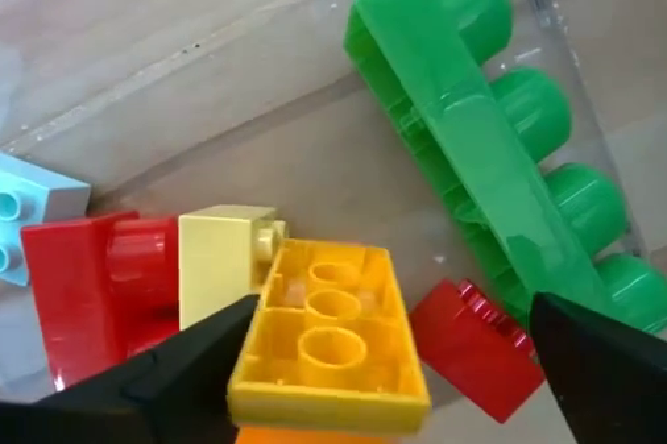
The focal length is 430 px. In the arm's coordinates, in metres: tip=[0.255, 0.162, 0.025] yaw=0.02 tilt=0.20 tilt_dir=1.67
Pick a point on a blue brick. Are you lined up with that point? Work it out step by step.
Blue brick: at (3, 194)
Spot straight below the gripper: (401, 310)
Gap right in the image: about -0.113 m
Gap up in the image: about 0.029 m
Image right, in the arm's axes = (cos(yaw), sin(yaw)) = (cos(0.02), sin(0.02)) = (1.000, 0.020)
Image up, in the arm's axes = (-sin(yaw), cos(yaw)) = (-0.020, 1.000)
Move = gap right * image right + gap up * image up = -0.113 * (1.000, 0.020) + 0.029 * (-0.020, 1.000) = (-0.114, 0.027) m
Target = tip + move = (0.255, 0.162) + (-0.114, 0.027) = (0.141, 0.189) m
Distance to move = sqrt((-0.114)^2 + 0.027^2) = 0.117 m
Lined up (within 0.02 m)? 0.117 >= 0.02, so no
